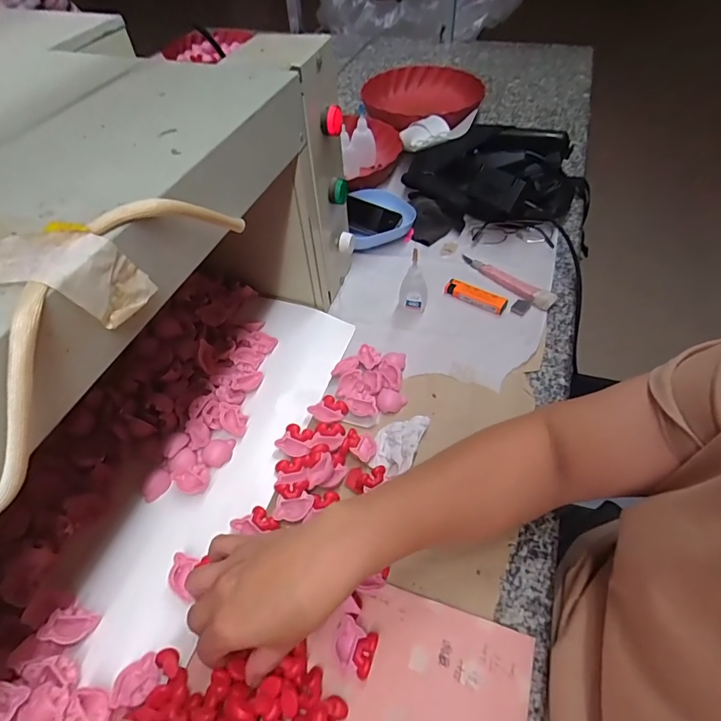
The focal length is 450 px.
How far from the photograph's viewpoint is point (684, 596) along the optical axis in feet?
0.807

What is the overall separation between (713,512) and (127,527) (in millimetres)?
440

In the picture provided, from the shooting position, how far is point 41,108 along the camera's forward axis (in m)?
0.365

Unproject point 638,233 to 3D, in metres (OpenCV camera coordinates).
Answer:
(1.039, -0.475, 1.692)

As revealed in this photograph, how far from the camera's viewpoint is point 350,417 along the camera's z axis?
1.585ft

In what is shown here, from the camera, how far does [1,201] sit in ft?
0.909

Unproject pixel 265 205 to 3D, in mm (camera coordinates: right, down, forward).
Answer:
(-92, -150, 437)

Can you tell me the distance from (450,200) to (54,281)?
59.8 centimetres

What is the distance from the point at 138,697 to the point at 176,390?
0.874 feet

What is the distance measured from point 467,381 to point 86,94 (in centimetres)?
44.9

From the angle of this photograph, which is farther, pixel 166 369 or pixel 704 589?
pixel 166 369

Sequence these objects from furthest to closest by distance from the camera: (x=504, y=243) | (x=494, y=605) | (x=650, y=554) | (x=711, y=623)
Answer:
(x=504, y=243) → (x=494, y=605) → (x=650, y=554) → (x=711, y=623)

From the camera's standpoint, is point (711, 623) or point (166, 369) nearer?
point (711, 623)

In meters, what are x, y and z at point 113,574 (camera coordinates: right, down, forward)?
(-0.211, 0.183, 0.387)

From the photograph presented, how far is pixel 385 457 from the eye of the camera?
446 mm

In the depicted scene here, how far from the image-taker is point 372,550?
0.291m

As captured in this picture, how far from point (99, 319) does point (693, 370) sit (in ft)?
1.173

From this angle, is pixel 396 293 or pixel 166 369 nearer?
pixel 166 369

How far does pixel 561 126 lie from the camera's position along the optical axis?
0.869 m

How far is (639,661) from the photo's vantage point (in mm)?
256

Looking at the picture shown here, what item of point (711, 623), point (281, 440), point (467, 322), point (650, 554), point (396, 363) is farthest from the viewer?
point (467, 322)

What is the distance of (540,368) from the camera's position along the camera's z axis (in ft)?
1.690

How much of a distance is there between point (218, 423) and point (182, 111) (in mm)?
277
